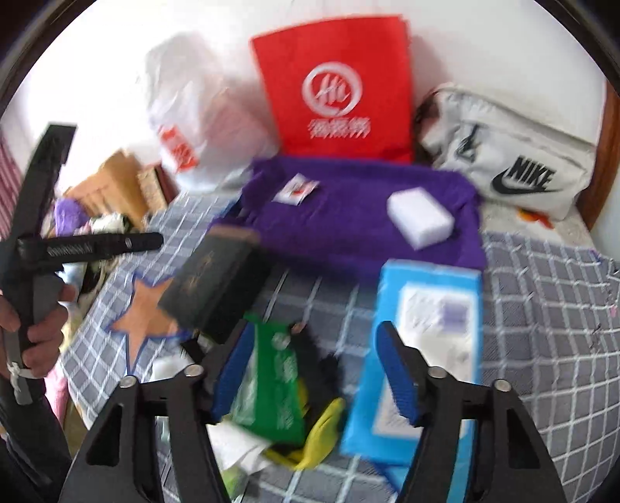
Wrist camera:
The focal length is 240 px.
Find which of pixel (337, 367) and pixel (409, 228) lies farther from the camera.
My answer is pixel (409, 228).
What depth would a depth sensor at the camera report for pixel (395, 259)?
It's 0.264 m away.
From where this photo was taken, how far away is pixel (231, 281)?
Approximately 0.223 m.
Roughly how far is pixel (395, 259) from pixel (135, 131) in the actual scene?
Close to 0.910 m.
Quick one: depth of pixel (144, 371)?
The depth is 0.224 m.
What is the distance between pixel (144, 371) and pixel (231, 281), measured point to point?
roughly 0.182 m
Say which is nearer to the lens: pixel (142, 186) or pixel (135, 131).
It looks like pixel (135, 131) is nearer.
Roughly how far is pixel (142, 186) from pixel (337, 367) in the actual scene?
approx 0.945 m
